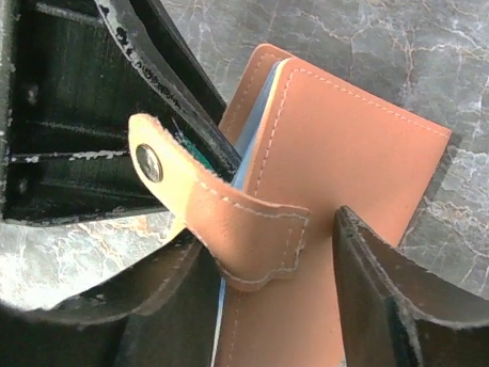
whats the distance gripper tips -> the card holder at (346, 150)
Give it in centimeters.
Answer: approx. 3.1 centimeters
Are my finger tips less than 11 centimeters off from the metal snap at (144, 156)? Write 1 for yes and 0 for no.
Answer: 1
